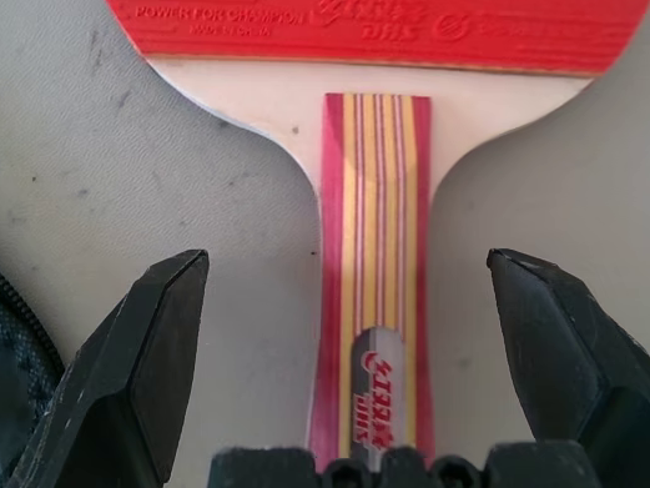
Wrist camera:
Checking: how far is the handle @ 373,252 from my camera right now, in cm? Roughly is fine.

11

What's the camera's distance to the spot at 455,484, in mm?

64

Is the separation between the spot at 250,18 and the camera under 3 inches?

Nope

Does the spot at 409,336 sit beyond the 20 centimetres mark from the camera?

Nope

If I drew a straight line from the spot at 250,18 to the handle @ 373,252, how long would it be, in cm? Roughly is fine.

6

